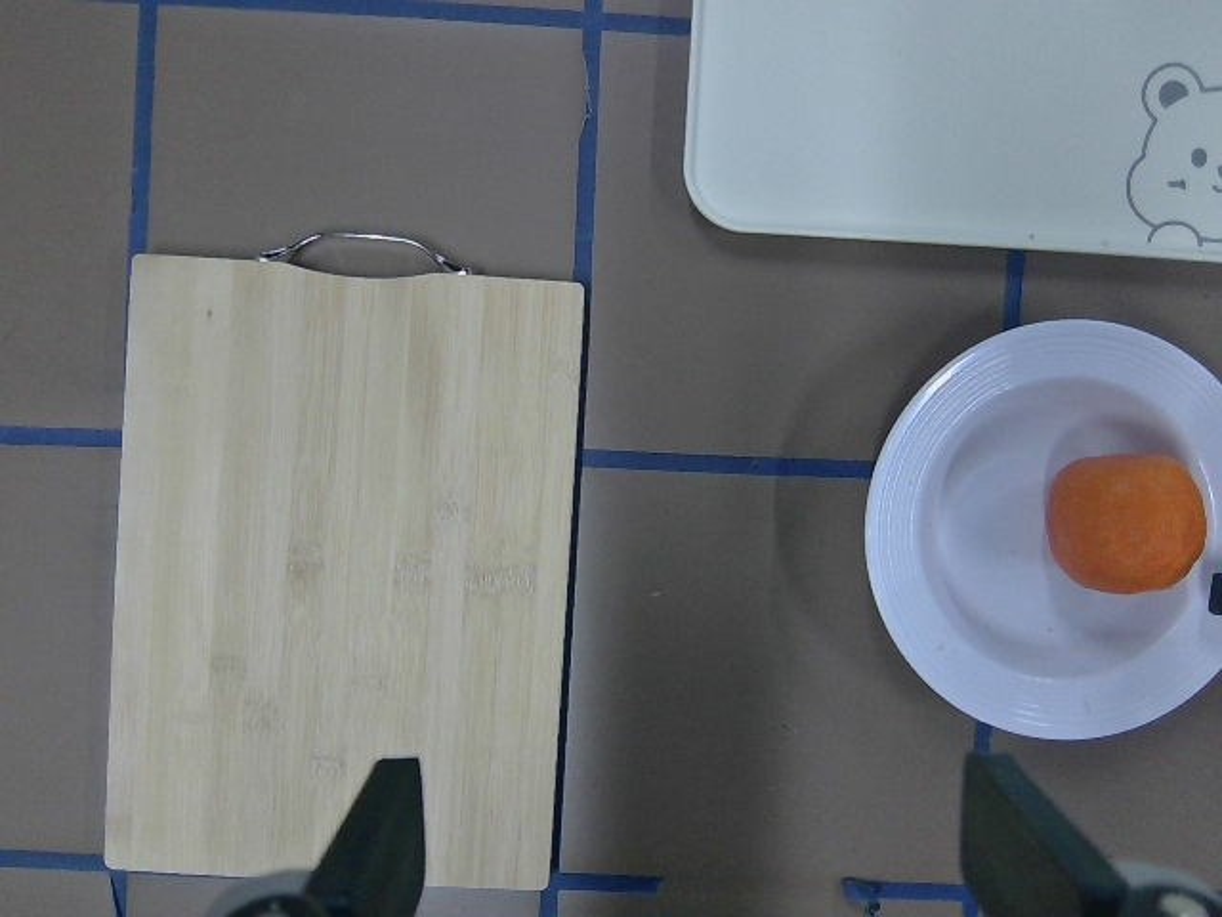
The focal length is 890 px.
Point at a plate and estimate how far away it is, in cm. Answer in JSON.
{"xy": [1045, 658], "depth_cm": 48.3}
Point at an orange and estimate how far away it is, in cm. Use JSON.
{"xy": [1127, 514], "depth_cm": 43.0}
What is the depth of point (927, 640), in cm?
46.7
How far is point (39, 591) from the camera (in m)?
0.482
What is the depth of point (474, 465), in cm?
47.2
